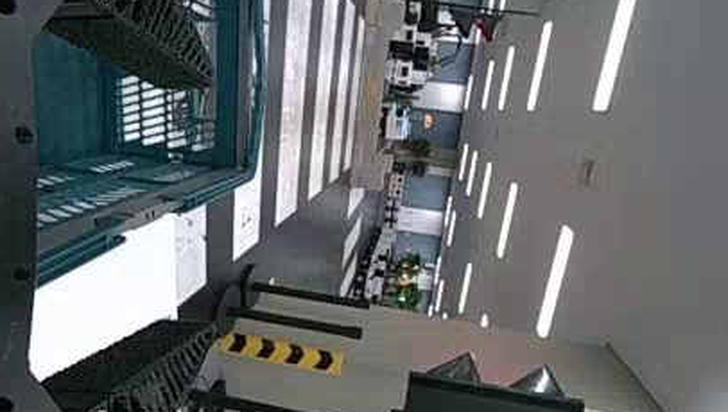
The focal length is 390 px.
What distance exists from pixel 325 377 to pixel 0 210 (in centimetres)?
257.2

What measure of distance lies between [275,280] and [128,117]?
319.1 cm

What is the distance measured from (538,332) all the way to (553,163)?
197.4cm

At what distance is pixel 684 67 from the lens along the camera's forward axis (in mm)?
2546

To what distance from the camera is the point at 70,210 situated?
0.240 metres

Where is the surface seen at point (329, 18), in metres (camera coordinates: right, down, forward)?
(-0.348, -1.870, 3.851)

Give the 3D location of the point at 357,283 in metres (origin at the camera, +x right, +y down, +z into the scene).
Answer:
(-0.156, 1.929, 9.628)

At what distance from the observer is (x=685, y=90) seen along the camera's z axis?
8.161 feet

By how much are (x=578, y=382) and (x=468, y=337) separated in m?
0.724

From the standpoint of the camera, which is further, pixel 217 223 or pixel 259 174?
pixel 259 174

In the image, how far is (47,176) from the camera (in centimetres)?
30.3

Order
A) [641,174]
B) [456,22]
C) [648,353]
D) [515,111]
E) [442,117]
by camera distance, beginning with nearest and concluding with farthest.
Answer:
[648,353] < [641,174] < [456,22] < [515,111] < [442,117]

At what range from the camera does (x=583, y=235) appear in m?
3.614

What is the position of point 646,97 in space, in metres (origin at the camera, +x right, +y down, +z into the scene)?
(2.141, -0.824, 2.926)

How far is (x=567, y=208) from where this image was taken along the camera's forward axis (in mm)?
4073

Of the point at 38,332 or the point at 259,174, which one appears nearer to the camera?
the point at 38,332

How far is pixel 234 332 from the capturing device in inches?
99.67

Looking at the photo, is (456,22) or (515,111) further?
(515,111)

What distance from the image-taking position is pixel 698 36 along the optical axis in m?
2.450

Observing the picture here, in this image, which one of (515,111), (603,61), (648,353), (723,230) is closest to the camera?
(723,230)

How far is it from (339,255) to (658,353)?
4.905 metres

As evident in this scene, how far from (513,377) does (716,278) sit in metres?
1.220

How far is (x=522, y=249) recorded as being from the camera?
535.5 centimetres
